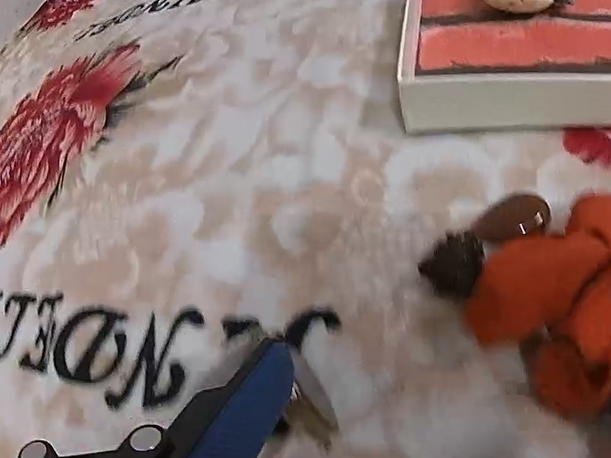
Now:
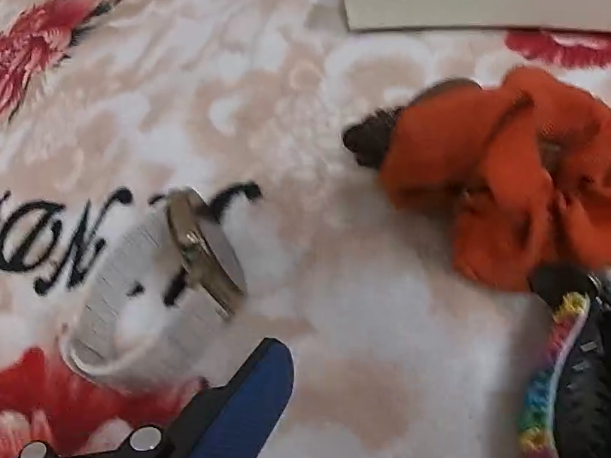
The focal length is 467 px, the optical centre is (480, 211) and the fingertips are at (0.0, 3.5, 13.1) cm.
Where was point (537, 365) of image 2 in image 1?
out of view
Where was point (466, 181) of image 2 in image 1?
[551, 329]
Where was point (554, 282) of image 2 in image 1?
out of view
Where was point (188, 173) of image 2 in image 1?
[258, 294]
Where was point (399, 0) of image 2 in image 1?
[456, 104]
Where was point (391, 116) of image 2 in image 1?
[462, 244]
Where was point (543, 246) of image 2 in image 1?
out of view
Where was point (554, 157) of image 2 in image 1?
out of view
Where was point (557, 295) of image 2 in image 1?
out of view
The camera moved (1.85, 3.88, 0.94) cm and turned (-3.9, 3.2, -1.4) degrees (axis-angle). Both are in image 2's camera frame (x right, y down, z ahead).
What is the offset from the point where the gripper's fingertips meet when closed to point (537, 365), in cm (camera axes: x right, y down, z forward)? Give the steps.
In image 1: out of view, so can't triangulate
Estimated depth ≈ 13.9 cm
Right of the camera ≈ 1.8 cm
Down from the camera ≈ 4.8 cm
From the fingertips = (right, down, depth) − fingertips = (1.8, 4.8, 13.9) − (0.0, 3.5, 13.1) = (1.8, 1.3, 0.8) cm
Between the fingers? maybe
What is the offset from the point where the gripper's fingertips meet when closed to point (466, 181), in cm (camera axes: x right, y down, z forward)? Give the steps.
In image 1: (551, 329)
Lens distortion: small
With the camera's turn undone = (551, 329) rotated by (3.9, -3.2, 1.4) degrees = (521, 296)
Parallax in y = 296 − 181 = 115 px
Pixels from centre = 296 − 211 = 85 px
Depth = (focal length × move down − pixels from centre × move ahead) / parallax = (467 × 3.88 − 85 × 0.94) / 115 = (1811.96 − 79.9) / 115 = 1732.06 / 115 = 15.1 cm
Right of the camera = (x − centre x) × depth / focal length = (466 − 480) × 15.1 / 467 = -0.5 cm
Down from the camera = (y − centre y) × depth / focal length = (181 − 211) × 15.1 / 467 = -1.0 cm
From the fingertips = (right, down, depth) − fingertips = (-0.5, -1.0, 15.1) − (0.0, 3.5, 13.1) = (-0.5, -4.5, 2.0) cm
Between the fingers? no
